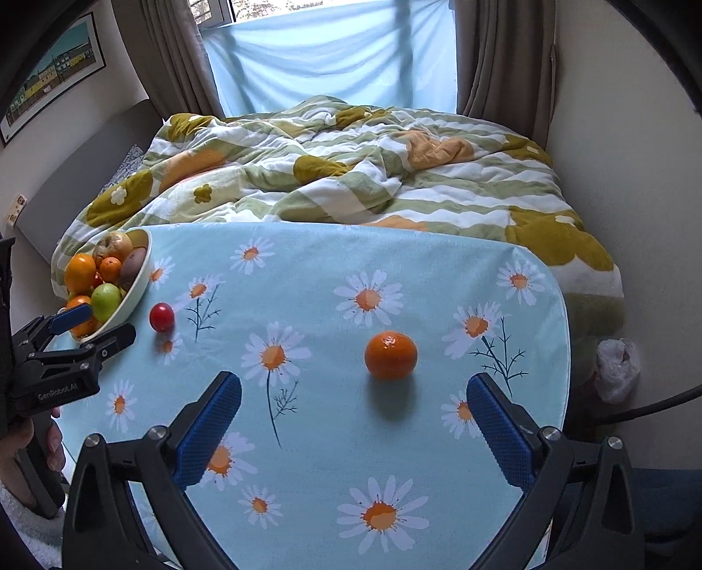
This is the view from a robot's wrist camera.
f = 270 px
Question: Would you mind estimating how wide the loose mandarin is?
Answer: 3.8 cm

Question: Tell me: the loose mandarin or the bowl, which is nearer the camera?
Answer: The loose mandarin

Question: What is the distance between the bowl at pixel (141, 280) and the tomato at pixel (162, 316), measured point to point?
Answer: 7.7 cm

